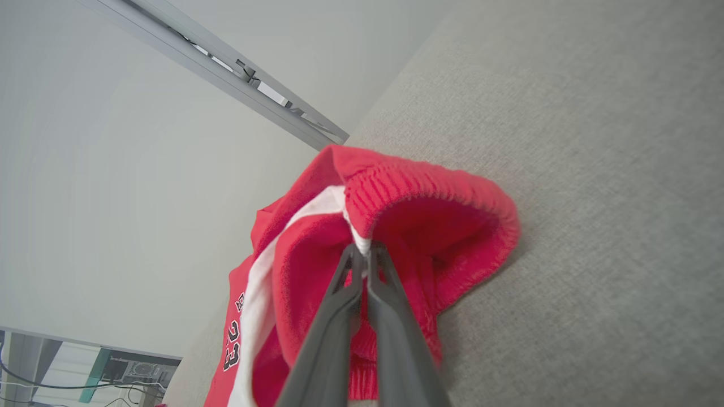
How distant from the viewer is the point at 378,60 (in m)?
0.513

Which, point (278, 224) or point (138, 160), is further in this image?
point (138, 160)

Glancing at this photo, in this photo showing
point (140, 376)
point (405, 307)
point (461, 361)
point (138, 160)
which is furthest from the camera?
point (140, 376)

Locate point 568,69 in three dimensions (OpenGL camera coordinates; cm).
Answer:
(9.4, 7.1, -12.2)

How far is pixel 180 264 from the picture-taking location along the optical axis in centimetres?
72.2

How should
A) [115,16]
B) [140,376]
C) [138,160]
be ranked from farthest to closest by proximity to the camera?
[140,376] > [138,160] > [115,16]

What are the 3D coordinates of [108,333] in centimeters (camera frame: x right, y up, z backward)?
(-76.9, -32.6, -82.4)

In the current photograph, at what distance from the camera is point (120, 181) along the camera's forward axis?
1.871 ft

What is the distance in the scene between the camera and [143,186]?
1.919ft

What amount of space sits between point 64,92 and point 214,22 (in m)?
0.296

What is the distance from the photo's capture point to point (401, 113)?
23.6 centimetres

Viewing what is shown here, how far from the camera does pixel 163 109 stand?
50.9 cm

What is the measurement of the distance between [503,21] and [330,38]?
0.390 metres

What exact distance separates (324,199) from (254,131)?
0.522 meters

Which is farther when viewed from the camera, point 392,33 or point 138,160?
point 138,160

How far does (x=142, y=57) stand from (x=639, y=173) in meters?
0.648

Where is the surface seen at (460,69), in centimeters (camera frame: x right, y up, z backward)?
(6.9, 11.0, -19.3)

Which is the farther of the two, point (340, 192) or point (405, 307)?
point (340, 192)

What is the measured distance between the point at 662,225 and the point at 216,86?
1.990 feet

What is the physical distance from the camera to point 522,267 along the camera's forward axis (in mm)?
101

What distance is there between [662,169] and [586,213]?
2.3 centimetres

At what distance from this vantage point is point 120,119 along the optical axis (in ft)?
1.656

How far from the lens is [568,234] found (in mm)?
94
